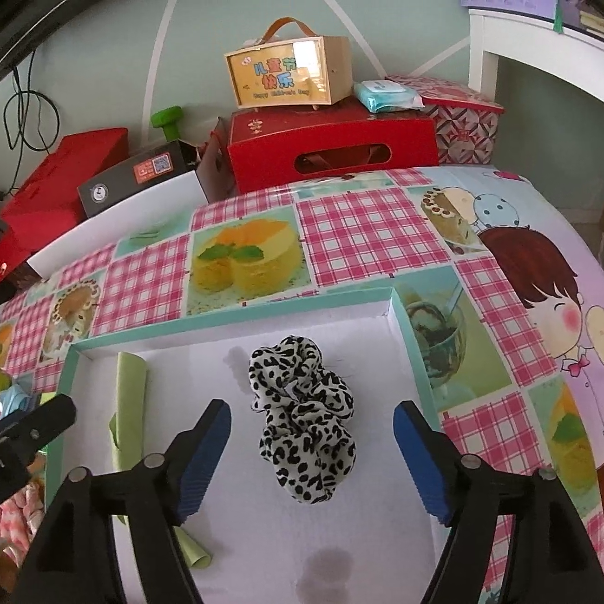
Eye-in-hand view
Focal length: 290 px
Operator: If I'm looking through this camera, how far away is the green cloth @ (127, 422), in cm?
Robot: 16 cm
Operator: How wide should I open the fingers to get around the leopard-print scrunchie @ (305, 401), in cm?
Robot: 5 cm
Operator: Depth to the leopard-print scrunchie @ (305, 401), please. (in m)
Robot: 0.15 m
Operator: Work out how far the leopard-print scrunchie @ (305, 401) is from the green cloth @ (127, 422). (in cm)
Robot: 13 cm
